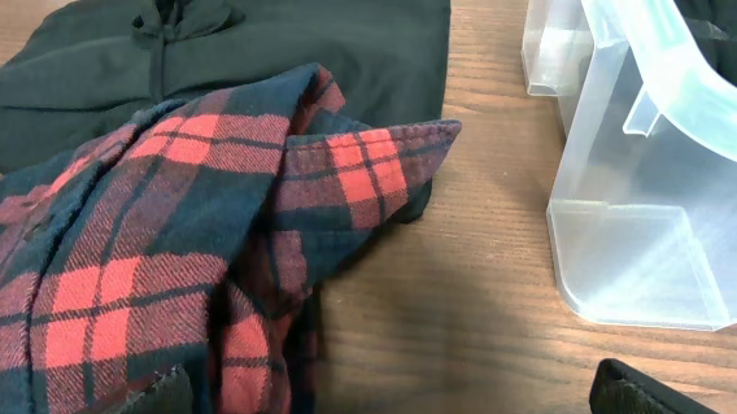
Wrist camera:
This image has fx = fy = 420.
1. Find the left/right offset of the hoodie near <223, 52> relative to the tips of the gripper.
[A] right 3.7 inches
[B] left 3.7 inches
B
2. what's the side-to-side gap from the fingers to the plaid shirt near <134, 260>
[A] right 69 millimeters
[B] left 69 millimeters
B
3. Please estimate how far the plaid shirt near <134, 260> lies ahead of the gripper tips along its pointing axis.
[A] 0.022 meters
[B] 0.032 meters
B
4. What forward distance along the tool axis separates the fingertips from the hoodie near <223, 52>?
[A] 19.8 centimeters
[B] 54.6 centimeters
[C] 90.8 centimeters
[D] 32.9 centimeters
A
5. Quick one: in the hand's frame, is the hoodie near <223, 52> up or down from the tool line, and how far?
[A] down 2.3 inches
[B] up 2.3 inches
B
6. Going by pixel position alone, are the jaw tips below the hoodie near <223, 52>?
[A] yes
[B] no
A
